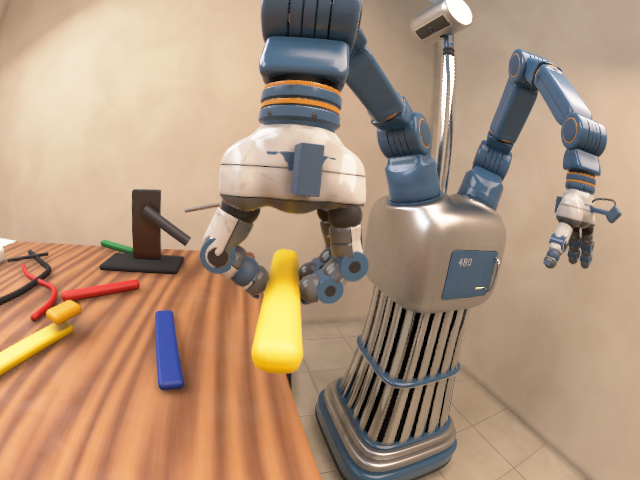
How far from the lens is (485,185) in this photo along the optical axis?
0.732 m

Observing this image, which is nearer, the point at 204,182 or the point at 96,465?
the point at 96,465

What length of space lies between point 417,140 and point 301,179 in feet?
1.796

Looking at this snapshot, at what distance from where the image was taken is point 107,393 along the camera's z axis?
24.5cm

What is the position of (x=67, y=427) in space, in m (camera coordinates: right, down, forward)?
(-0.268, 0.199, 0.174)

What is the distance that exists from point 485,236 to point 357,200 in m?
0.605

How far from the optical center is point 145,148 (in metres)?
1.400

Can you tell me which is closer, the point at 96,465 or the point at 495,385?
the point at 96,465

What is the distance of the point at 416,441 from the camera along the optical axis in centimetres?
76.0

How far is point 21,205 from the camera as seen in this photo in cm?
117.5

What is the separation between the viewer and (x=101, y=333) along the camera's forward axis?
1.157 ft

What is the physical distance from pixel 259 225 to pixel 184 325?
51.24 inches

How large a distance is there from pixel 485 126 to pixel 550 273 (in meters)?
0.912

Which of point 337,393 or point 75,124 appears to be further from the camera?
point 75,124

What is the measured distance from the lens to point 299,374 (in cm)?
141.4

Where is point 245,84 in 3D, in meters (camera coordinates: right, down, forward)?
(-0.435, -0.909, 1.479)

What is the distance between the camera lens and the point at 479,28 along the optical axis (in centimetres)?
130.9

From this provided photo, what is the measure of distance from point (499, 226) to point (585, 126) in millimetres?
409

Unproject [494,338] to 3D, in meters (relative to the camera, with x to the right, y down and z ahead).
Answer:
(0.954, 0.539, 1.313)

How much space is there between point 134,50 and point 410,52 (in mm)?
1842

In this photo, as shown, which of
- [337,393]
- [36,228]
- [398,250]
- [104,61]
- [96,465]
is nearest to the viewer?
[96,465]

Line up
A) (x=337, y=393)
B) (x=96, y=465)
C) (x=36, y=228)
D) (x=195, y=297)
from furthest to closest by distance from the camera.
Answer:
(x=36, y=228)
(x=337, y=393)
(x=195, y=297)
(x=96, y=465)

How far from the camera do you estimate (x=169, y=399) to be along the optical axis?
0.271 m
